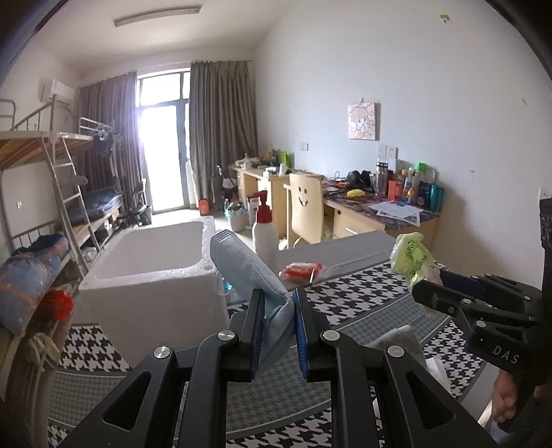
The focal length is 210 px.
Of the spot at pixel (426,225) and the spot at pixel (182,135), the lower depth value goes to the spot at pixel (426,225).
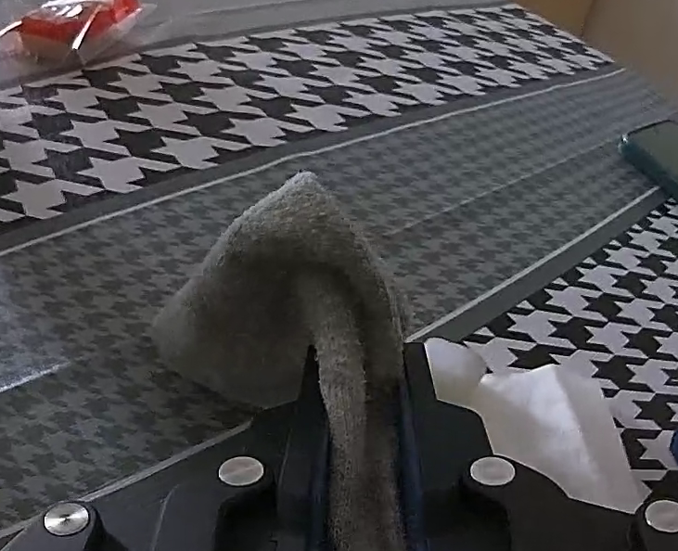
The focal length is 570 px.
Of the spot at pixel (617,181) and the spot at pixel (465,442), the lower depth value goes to the spot at pixel (465,442).
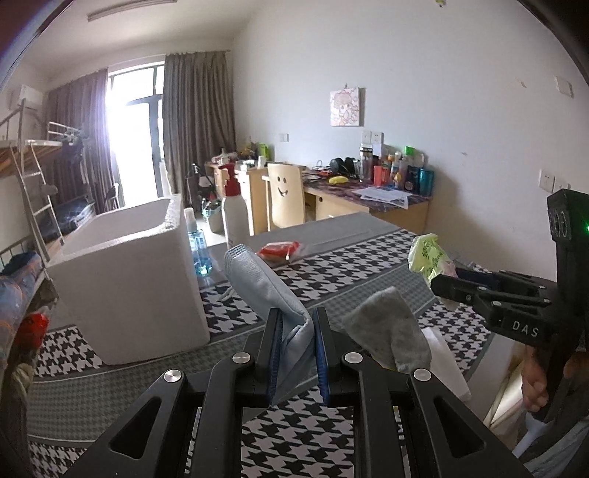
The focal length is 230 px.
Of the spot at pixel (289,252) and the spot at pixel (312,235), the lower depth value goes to the spot at pixel (289,252).
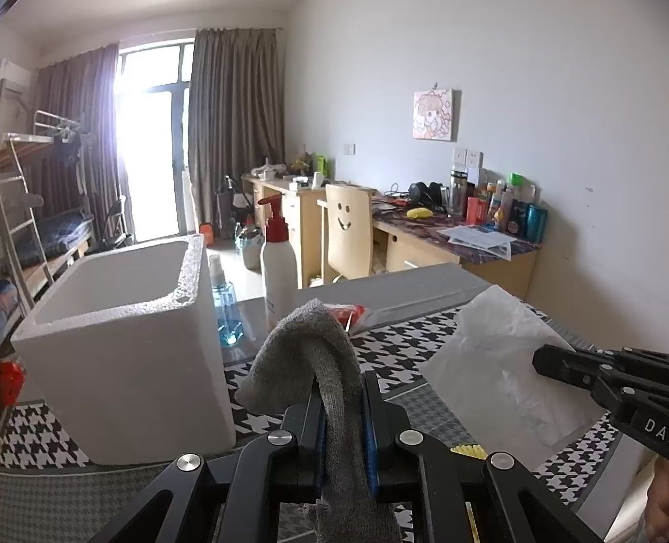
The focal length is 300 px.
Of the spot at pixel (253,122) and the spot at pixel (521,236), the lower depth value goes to the spot at pixel (521,236).
